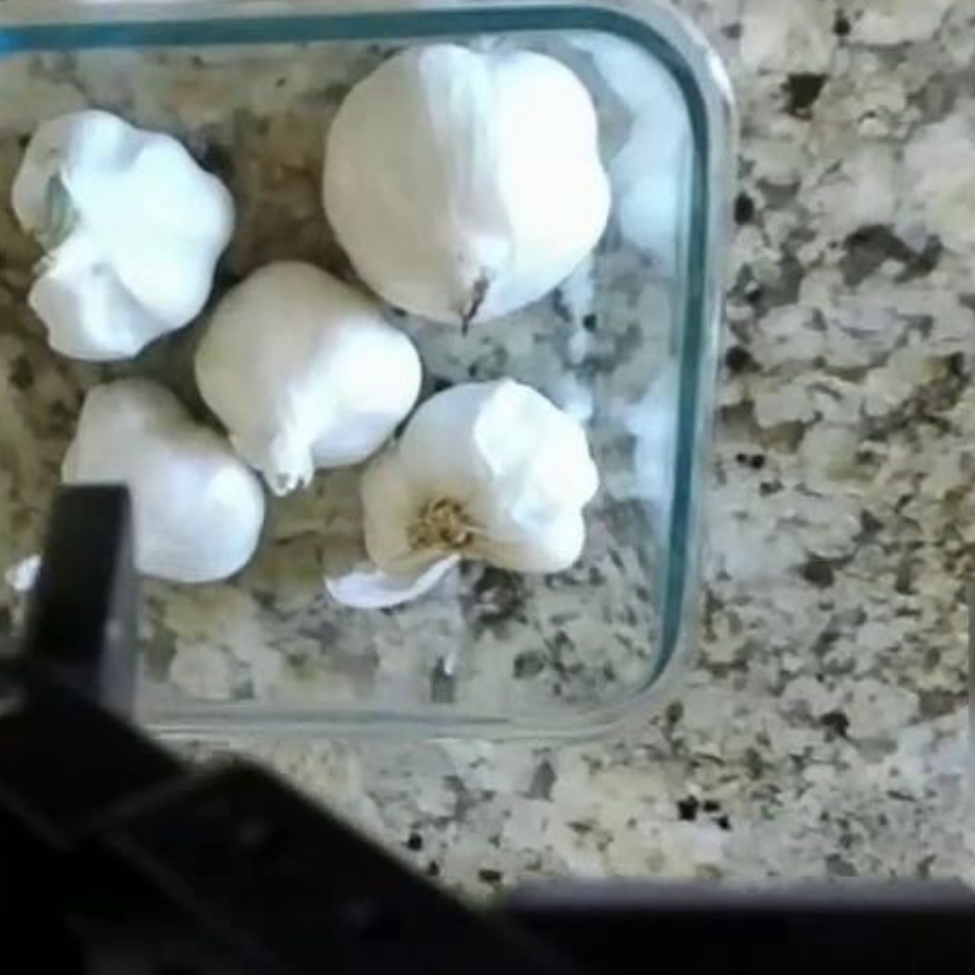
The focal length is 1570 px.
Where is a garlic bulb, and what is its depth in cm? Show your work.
Location: (459, 159)
Opposite edges: (324, 185), (607, 185)
Span in pixels = 607 - 324 = 283 px
True span ≈ 6.0 cm
Depth = focal length * true span / span in pixels = 1570 * 6.0 / 283 = 33.3 cm
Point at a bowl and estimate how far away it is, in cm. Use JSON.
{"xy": [545, 656], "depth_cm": 41.2}
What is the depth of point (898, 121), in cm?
34.3
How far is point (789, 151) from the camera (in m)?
0.348
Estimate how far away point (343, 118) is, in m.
0.325
